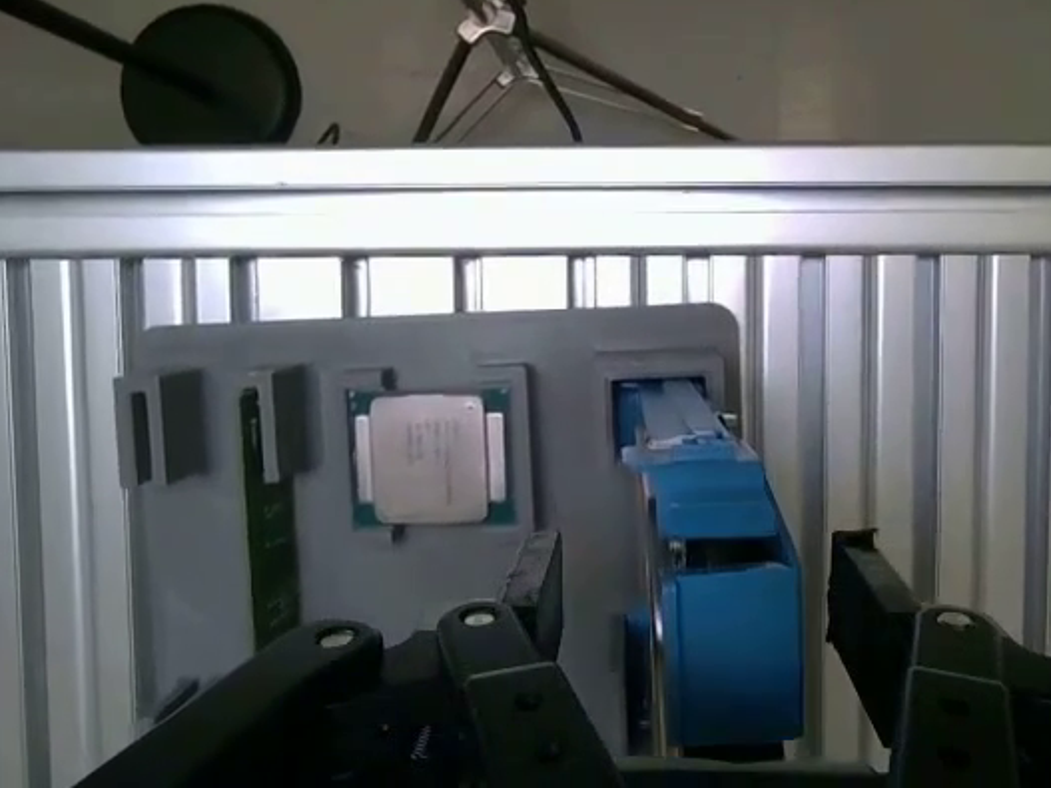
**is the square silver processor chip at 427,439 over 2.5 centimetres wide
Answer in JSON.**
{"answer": true}

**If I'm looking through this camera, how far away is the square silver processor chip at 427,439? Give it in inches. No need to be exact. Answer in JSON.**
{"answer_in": 10}

